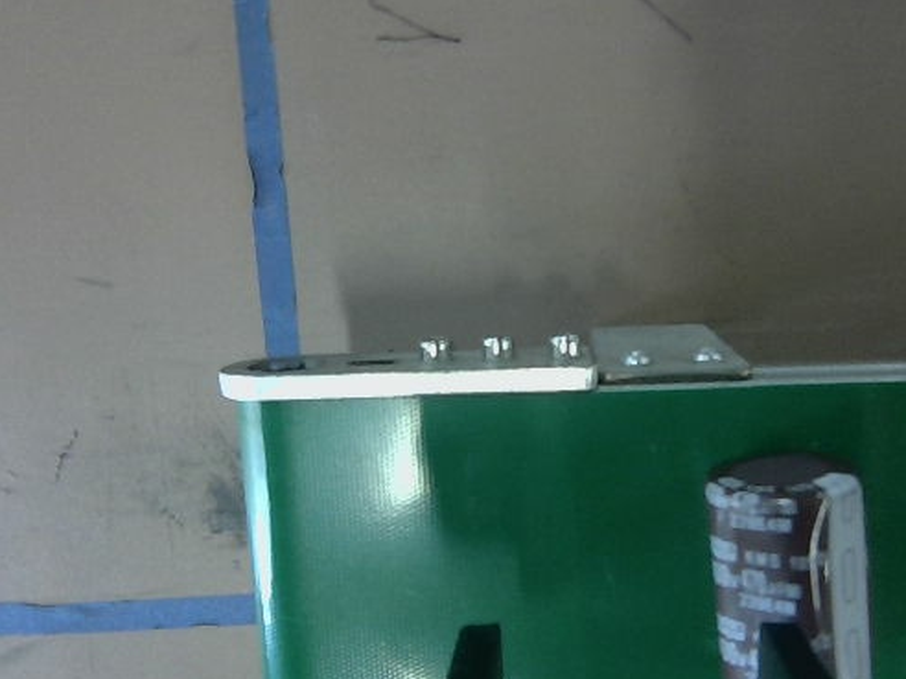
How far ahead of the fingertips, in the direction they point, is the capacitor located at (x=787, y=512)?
About 0.016 meters.
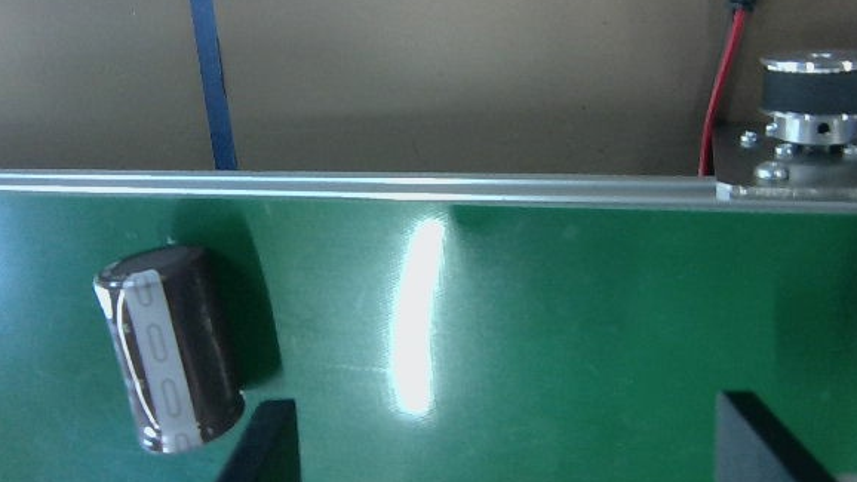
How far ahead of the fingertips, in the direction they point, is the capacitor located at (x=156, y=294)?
About 0.028 meters.
